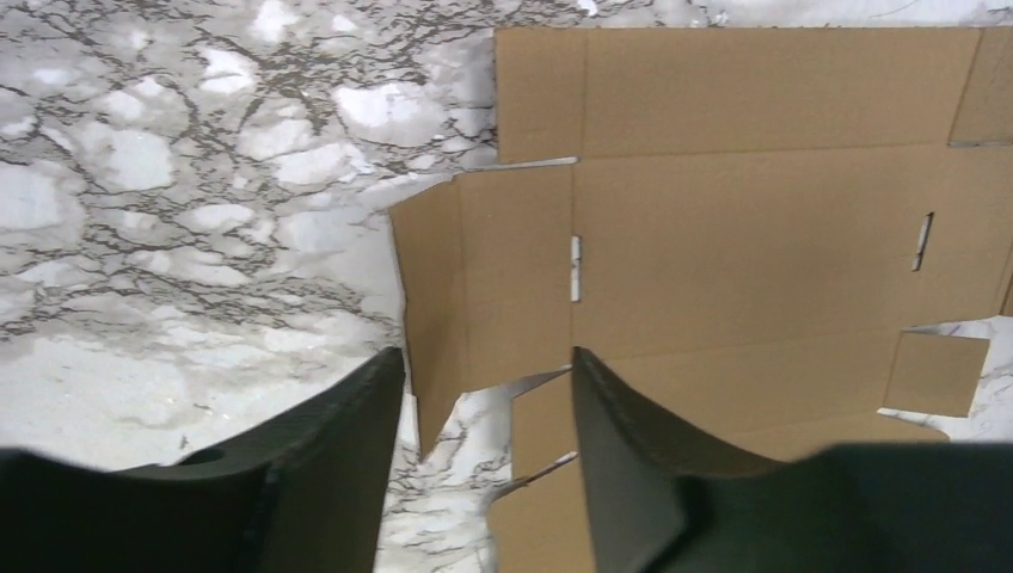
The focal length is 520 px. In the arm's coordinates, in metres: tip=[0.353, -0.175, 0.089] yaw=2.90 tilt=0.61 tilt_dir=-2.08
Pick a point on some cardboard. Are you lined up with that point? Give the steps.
Cardboard: at (772, 221)
Spot straight below the gripper: (461, 292)
Offset right in the image ~ 0.141 m
Offset up in the image ~ 0.025 m
Image right, in the arm's axes = (cos(yaw), sin(yaw)) = (cos(2.90), sin(2.90)) = (-0.971, 0.239)
Image up, in the arm's axes = (-sin(yaw), cos(yaw)) = (-0.239, -0.971)
Move = offset right * image right + offset up * image up = 0.141 * (-0.971, 0.239) + 0.025 * (-0.239, -0.971) = (-0.143, 0.009) m
New position = tip + move = (0.353, -0.175) + (-0.143, 0.009) = (0.210, -0.166) m
Length of the move = sqrt((-0.143)**2 + 0.009**2) = 0.143 m
Lined up (within 0.02 m)? 0.143 >= 0.02, so no
